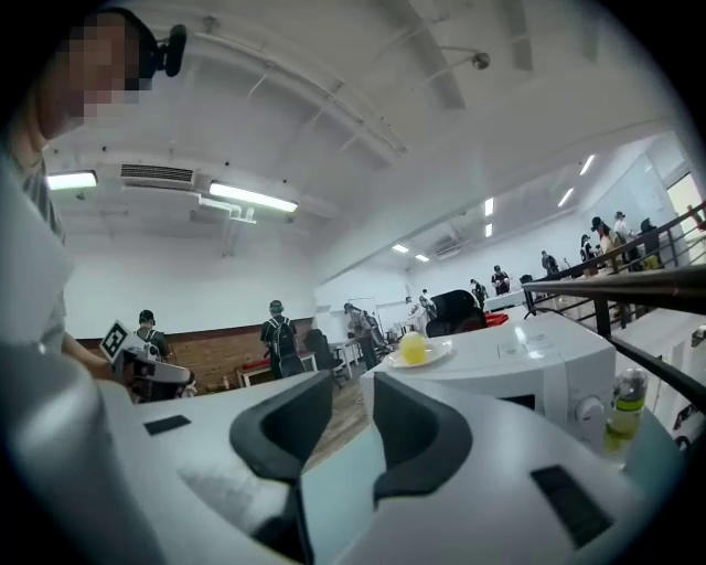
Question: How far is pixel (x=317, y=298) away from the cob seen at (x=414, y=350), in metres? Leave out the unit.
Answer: 3.57

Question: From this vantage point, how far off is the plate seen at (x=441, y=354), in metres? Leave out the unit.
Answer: 0.31

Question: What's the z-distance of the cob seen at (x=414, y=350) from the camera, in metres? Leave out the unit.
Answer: 0.31

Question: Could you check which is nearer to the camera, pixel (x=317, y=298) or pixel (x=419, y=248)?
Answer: pixel (x=317, y=298)

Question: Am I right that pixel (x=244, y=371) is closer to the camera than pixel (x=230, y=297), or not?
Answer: yep

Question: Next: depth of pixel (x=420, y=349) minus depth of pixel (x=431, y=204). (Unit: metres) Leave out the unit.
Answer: -1.66

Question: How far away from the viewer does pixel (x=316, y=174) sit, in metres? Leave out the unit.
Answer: 2.26

